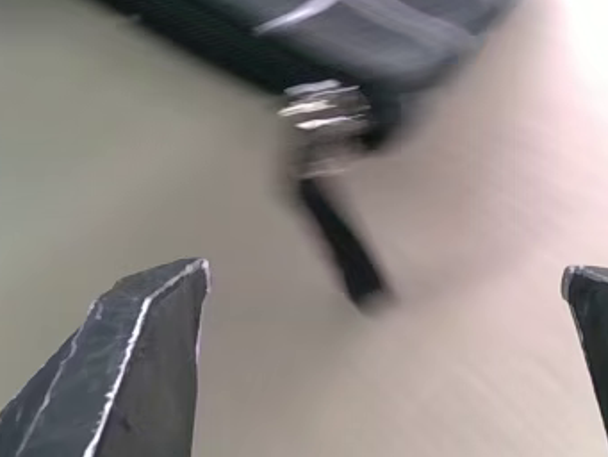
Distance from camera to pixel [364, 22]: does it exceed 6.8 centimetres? Yes.
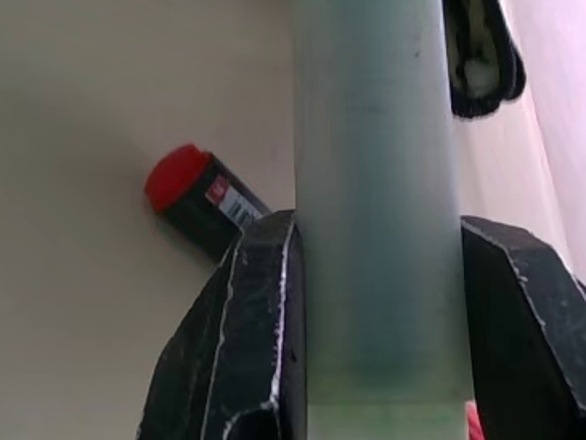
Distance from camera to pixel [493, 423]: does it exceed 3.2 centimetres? Yes.
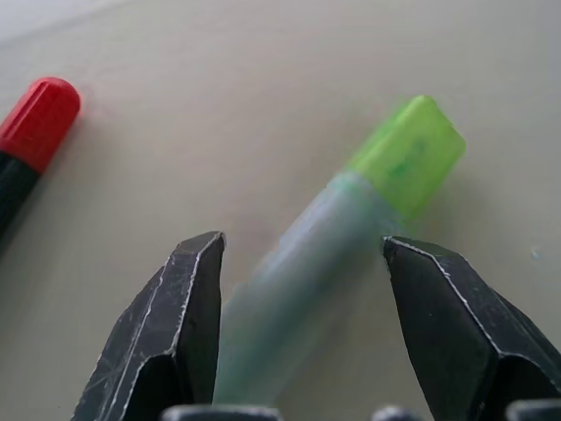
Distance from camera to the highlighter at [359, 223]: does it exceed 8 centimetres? Yes.
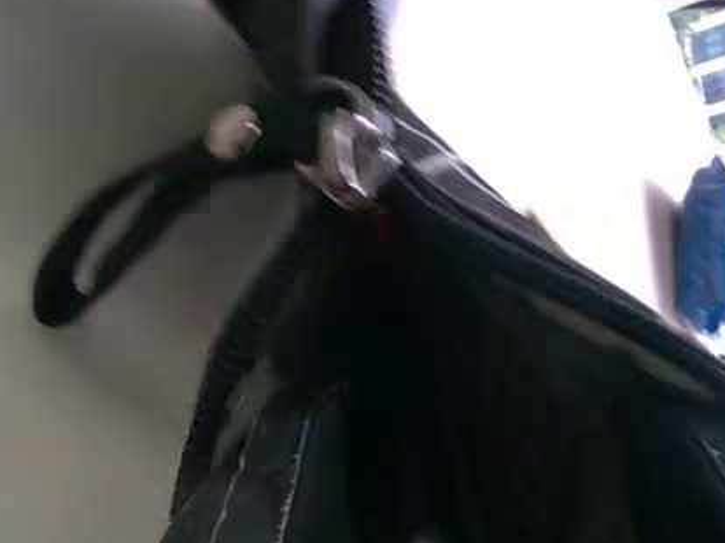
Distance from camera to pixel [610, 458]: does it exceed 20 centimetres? No.
